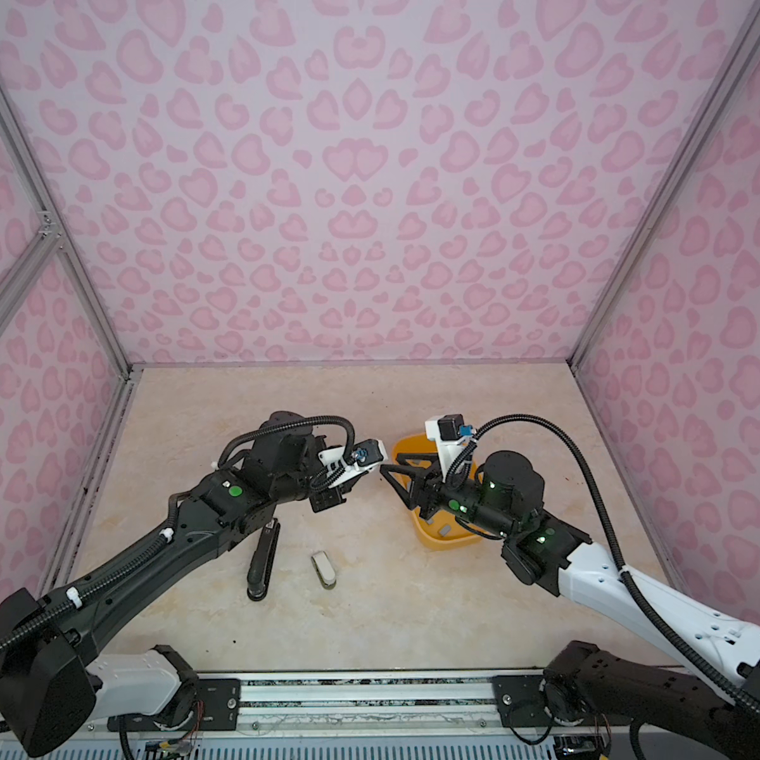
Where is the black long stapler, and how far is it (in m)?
(263, 557), 0.868 m
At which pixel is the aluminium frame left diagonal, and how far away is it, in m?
(49, 238), 0.915 m
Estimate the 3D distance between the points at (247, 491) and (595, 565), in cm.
40.9
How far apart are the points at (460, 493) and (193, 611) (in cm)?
52.3
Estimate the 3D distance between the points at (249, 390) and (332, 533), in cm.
43.8
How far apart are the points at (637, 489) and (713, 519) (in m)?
0.194
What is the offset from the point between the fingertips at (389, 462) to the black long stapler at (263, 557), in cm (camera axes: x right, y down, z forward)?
-21.5, 18.7, 11.7
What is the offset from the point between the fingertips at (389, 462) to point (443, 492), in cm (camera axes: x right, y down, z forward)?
6.5, 3.2, -8.1
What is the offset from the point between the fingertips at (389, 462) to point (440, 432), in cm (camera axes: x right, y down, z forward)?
6.0, -5.3, -8.9
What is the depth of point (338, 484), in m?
0.661
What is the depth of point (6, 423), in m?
0.840
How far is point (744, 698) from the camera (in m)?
0.380
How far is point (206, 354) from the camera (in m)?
1.249
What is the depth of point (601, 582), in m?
0.523
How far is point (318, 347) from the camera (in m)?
1.236
